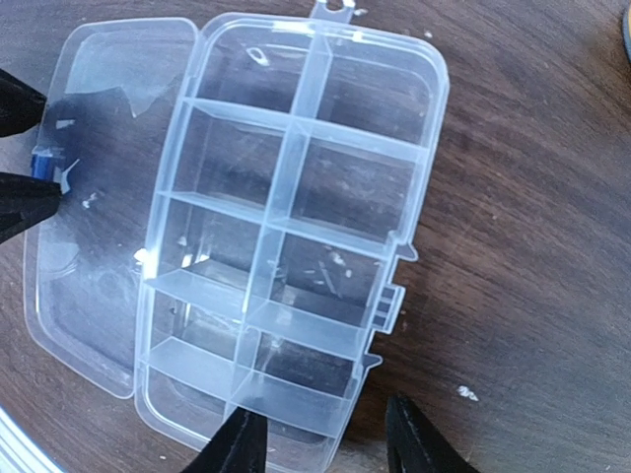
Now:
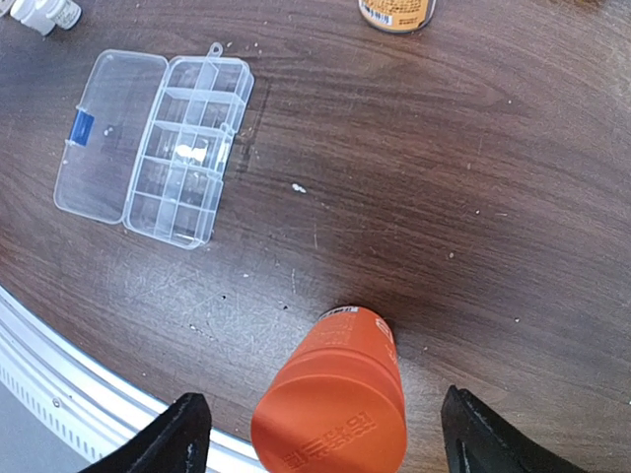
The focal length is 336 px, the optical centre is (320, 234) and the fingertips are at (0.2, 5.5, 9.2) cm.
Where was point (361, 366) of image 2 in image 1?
out of view
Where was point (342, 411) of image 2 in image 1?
out of view
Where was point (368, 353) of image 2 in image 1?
out of view
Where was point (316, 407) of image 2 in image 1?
out of view
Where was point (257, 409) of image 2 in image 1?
out of view
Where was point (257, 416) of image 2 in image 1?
out of view
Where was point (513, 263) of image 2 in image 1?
out of view
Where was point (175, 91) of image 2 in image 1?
[223, 107]
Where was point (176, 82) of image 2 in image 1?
[218, 77]
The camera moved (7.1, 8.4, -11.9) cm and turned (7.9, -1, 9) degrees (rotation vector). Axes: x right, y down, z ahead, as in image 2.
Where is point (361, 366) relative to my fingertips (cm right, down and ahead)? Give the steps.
Match in image 1: out of view, so can't triangulate
Estimated depth ≈ 10.3 cm
Right of the camera ≈ 1.3 cm
Down from the camera ≈ 4.3 cm
From the fingertips = (right, down, depth) - fingertips = (1.3, 4.3, 10.3) - (0.2, 5.5, 9.2) = (1.1, -1.2, 1.1) cm
Between the fingers? maybe
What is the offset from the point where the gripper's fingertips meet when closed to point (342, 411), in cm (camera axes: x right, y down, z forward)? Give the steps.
Match in image 1: out of view, so can't triangulate
Estimated depth ≈ 9.0 cm
Right of the camera ≈ 0.7 cm
Down from the camera ≈ 5.3 cm
From the fingertips = (right, down, depth) - fingertips = (0.7, 5.3, 9.0) - (0.2, 5.5, 9.2) = (0.5, -0.2, -0.2) cm
Between the fingers? yes
